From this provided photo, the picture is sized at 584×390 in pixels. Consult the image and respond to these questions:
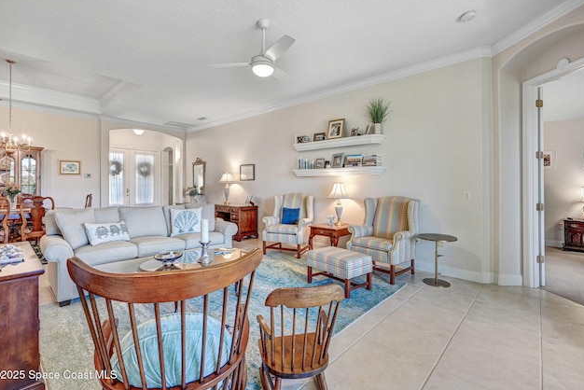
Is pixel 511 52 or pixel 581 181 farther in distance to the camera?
pixel 581 181

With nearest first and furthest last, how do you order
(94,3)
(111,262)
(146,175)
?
(94,3) → (111,262) → (146,175)

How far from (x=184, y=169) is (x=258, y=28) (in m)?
6.06

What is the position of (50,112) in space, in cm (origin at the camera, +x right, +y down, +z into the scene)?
(-516, -177, 587)

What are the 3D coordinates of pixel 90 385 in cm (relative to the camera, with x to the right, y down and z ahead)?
(-120, 113, 164)

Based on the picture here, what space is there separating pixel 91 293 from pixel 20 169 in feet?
21.6

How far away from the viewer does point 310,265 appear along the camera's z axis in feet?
10.8

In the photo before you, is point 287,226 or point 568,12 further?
point 287,226

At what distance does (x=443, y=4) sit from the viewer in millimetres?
2596

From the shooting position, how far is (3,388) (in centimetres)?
139

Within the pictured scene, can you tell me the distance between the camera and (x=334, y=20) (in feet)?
9.26

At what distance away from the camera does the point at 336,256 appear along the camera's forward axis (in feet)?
10.1

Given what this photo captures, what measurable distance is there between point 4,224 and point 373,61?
18.0 feet

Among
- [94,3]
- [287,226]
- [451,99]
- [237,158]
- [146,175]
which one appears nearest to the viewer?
[94,3]

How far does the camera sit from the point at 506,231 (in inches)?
133

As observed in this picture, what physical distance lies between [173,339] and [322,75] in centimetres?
407

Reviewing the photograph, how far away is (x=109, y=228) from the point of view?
3.36 m

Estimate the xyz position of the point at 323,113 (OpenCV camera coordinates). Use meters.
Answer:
(0.56, -1.48, 5.01)

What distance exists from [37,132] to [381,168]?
6888mm

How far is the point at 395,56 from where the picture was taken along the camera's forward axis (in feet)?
11.9

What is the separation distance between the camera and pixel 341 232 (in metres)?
4.05

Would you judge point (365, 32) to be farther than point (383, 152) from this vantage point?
No

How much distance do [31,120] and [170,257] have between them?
555 centimetres
